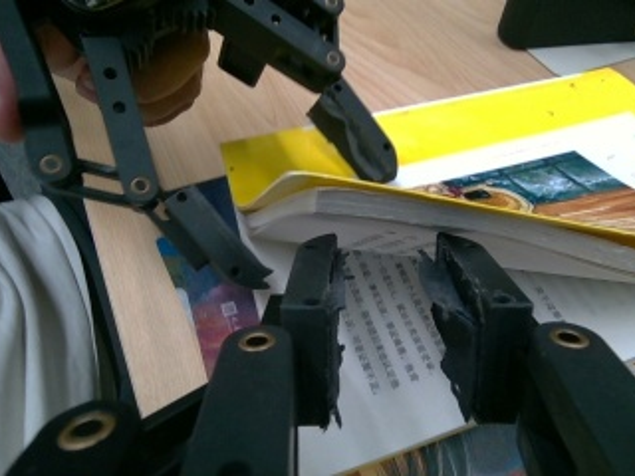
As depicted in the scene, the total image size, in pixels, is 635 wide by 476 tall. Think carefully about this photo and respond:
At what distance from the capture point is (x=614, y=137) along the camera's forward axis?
195mm

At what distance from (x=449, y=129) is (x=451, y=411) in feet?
0.418

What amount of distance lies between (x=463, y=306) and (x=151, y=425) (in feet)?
0.184

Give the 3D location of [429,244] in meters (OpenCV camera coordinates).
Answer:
(0.032, 0.002, 0.121)

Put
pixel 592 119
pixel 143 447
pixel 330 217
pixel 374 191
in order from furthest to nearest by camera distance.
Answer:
pixel 592 119
pixel 330 217
pixel 374 191
pixel 143 447

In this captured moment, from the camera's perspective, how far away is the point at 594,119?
0.665 ft

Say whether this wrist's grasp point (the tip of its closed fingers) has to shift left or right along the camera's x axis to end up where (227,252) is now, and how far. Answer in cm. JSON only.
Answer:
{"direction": "left", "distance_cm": 4.6}

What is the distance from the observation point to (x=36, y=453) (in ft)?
0.173

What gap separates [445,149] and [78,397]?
0.726 ft

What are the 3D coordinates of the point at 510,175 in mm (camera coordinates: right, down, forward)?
(85, -27, 182)

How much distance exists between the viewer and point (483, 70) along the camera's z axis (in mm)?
338

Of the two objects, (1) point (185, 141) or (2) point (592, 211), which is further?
(1) point (185, 141)

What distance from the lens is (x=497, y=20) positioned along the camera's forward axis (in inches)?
15.09

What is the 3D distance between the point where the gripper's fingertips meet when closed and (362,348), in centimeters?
5.3

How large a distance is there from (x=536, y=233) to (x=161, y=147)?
248mm

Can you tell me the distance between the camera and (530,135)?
7.79 inches

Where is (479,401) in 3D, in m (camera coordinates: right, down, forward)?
(0.028, 0.029, 0.073)

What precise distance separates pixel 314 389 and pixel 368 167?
0.335 feet

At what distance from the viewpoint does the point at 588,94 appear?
0.215 m

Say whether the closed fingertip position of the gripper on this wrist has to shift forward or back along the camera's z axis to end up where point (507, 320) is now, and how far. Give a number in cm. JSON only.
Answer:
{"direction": "back", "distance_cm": 4.3}

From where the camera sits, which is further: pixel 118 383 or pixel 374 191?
pixel 118 383

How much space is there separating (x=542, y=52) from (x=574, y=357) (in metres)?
0.375

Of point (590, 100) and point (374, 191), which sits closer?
point (374, 191)

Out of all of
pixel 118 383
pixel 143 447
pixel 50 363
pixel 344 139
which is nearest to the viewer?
pixel 143 447

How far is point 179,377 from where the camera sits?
0.200m

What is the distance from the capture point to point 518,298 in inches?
2.77

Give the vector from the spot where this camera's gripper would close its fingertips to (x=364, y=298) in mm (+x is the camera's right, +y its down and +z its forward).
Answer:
(0, 16, 52)
